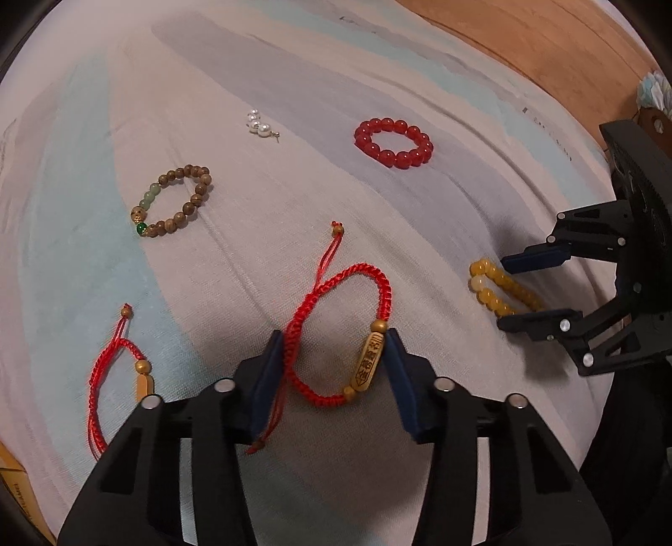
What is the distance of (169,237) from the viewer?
0.135 meters

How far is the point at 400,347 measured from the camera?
10.2 centimetres

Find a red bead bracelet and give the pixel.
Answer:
[394,143]

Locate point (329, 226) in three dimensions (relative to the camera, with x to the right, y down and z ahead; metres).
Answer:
(-0.002, -0.029, 0.150)

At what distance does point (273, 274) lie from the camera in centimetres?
13.2

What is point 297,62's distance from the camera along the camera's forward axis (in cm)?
27.0

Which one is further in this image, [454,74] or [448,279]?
[454,74]

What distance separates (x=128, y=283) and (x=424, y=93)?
14.84 inches

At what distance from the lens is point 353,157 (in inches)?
7.13

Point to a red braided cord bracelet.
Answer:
(336, 332)

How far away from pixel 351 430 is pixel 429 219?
0.449 ft

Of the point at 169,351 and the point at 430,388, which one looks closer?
the point at 430,388

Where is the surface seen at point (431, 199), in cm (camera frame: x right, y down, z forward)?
(7.2, -5.6, 17.4)

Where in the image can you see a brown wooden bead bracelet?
[174, 202]

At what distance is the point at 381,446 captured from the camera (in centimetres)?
10.3

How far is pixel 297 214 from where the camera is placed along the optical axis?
15.1cm

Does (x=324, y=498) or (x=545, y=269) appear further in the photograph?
(x=545, y=269)

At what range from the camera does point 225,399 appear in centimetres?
6.9

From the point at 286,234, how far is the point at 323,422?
0.331ft

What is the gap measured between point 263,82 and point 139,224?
225mm

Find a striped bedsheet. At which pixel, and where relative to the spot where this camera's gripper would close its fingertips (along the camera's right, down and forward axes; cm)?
(420,219), offset (5.8, -7.3, 3.2)
